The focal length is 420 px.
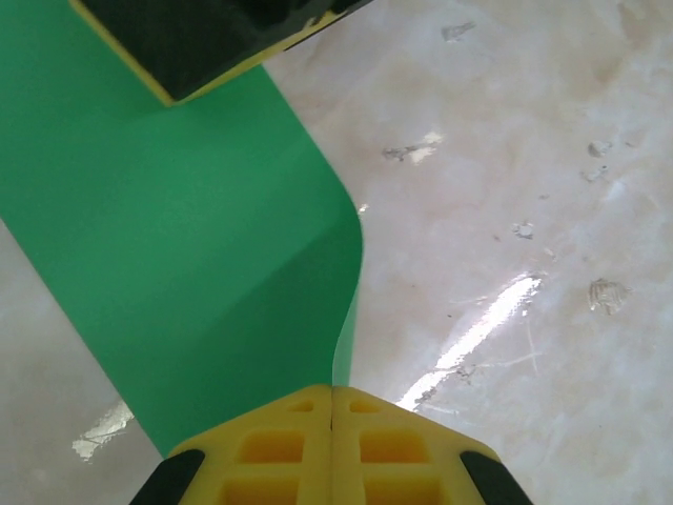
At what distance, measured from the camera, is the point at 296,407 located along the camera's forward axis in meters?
0.080

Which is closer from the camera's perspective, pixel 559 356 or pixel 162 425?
pixel 162 425

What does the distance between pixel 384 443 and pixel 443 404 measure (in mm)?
80

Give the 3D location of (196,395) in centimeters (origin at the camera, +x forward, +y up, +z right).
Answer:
(13.3, -4.5, -4.3)

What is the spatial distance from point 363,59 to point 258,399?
12.3 centimetres

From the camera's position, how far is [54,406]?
0.414 feet

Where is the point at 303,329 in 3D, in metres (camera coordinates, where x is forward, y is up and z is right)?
(0.139, -0.025, -0.009)

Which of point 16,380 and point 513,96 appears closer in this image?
point 16,380

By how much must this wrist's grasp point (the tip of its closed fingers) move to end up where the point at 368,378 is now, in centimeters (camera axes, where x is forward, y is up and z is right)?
(4.7, -0.7, 1.2)

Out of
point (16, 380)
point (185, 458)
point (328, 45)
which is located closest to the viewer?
point (185, 458)

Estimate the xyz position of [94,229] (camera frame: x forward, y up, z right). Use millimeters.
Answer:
(131, 8, -75)

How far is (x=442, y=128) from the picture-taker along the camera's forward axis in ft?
0.491

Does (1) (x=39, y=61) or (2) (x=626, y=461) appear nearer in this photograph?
(1) (x=39, y=61)

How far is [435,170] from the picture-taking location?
5.85 inches

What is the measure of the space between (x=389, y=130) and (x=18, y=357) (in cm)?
14.1

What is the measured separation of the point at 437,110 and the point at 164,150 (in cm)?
9.7

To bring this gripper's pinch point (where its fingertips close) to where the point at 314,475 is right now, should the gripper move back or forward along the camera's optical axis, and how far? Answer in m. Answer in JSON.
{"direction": "back", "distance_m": 0.036}

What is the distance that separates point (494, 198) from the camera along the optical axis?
151mm

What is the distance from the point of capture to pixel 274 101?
0.142 meters

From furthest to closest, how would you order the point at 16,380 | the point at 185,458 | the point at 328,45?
the point at 328,45 > the point at 16,380 > the point at 185,458

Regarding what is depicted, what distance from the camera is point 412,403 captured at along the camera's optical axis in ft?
0.466

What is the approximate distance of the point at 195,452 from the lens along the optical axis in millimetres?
63

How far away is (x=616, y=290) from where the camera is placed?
0.156m

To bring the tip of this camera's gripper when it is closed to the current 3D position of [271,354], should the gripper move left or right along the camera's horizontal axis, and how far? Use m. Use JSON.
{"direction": "left", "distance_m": 0.020}

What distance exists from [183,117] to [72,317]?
7.3cm

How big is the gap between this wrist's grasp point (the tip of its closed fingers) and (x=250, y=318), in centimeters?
5.3

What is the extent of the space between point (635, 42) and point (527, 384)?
0.466 feet
